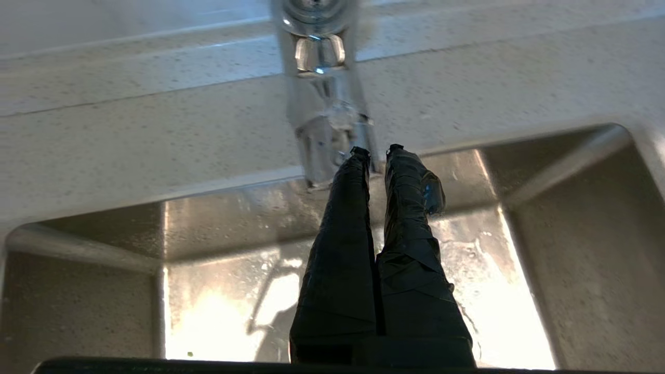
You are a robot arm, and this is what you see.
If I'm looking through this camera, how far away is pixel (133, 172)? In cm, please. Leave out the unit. 24.5
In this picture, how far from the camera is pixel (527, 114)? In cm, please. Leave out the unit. 26.3
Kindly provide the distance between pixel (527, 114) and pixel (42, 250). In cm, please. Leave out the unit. 39.9
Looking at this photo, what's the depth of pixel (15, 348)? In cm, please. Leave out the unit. 23.7
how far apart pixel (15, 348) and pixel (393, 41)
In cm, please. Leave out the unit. 35.4
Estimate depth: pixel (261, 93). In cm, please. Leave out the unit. 26.6
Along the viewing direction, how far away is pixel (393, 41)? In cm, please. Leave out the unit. 26.4
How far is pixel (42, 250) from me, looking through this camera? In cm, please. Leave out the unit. 26.8
